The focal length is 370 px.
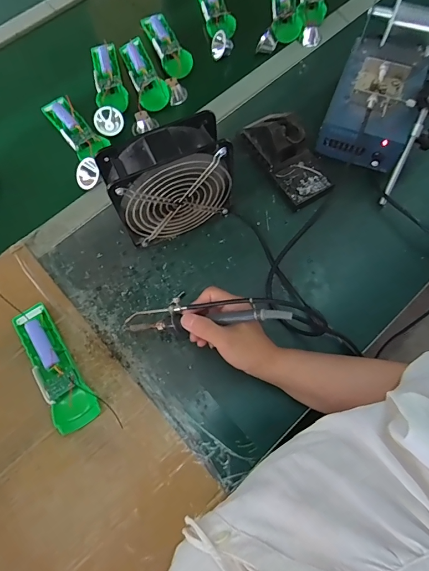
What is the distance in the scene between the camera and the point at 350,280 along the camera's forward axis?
490 millimetres

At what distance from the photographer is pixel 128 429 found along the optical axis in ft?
1.396

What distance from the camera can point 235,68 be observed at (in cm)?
61.1

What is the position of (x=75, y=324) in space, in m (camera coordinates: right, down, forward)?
(-0.177, 0.050, 0.476)

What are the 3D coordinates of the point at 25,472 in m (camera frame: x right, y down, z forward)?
(-0.209, 0.206, 0.412)

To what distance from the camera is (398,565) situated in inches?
7.56

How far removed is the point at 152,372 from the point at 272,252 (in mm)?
221

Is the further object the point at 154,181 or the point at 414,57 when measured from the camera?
the point at 414,57

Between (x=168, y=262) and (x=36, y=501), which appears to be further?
(x=168, y=262)

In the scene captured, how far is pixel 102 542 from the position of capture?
0.382 m

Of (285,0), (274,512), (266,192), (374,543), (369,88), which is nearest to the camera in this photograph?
(374,543)

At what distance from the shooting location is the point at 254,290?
0.499m

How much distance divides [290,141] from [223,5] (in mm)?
308

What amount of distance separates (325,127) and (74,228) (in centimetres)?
37.3

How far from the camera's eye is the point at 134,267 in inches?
20.14

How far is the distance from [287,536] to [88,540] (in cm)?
24.6

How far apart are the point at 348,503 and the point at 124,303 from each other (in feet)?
1.138

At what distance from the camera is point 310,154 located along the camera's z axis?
1.750 feet

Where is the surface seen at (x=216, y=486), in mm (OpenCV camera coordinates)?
(3, 216, 400)

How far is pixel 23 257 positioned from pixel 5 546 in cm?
33.5

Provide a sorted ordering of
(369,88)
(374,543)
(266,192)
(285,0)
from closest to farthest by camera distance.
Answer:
(374,543) → (369,88) → (266,192) → (285,0)

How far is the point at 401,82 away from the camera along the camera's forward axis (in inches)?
18.24

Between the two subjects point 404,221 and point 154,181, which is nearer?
point 154,181
